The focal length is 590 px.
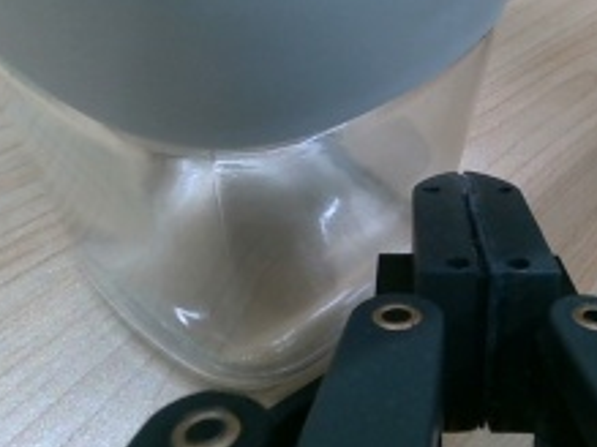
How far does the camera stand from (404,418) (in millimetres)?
58

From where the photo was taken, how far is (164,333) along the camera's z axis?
181 mm

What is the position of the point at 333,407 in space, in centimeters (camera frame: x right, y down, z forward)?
(0.4, 1.8, 6.0)

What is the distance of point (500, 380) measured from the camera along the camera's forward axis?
0.081 meters

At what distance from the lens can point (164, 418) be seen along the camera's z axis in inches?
2.48

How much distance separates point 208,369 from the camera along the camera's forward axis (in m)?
0.175

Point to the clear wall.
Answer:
(233,257)

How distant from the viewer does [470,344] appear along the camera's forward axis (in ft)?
0.264

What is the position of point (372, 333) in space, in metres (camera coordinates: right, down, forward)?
(0.009, 0.013, 0.071)

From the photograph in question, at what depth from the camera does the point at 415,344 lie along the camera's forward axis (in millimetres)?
68

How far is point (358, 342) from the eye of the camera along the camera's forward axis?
7.0cm

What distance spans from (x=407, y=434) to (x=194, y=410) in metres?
0.022
